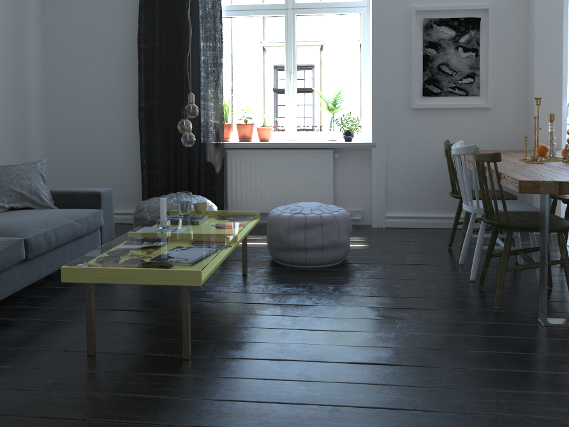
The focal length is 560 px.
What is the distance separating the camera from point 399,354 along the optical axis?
2.49m

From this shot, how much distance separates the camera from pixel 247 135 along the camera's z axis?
533 cm

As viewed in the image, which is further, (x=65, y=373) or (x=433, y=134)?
(x=433, y=134)

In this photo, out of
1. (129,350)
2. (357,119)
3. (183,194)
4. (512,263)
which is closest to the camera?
(129,350)

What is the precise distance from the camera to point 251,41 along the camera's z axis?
215 inches

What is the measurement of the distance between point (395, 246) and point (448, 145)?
912 millimetres

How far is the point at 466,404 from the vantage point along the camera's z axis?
2.08m

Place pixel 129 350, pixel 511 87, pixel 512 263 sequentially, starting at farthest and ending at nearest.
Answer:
pixel 511 87
pixel 512 263
pixel 129 350

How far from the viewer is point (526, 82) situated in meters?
4.76

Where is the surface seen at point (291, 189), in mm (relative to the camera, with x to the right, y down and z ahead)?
(62, -225, 5202)

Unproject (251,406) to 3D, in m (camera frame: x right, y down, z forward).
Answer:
(-0.12, 0.67, 2.09)

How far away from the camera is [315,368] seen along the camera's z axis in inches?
93.5

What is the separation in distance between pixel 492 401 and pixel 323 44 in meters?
4.04

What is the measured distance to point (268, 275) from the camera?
12.1ft

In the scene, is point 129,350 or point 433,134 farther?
point 433,134

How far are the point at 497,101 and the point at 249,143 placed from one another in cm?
224

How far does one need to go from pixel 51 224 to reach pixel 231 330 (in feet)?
4.71

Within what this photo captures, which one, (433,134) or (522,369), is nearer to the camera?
(522,369)

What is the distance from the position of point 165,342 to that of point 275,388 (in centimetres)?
67

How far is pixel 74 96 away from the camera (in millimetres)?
5293

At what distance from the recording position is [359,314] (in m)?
2.97

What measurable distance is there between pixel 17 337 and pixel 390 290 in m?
1.96

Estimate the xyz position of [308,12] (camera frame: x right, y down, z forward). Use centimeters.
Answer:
(23, -197, 533)
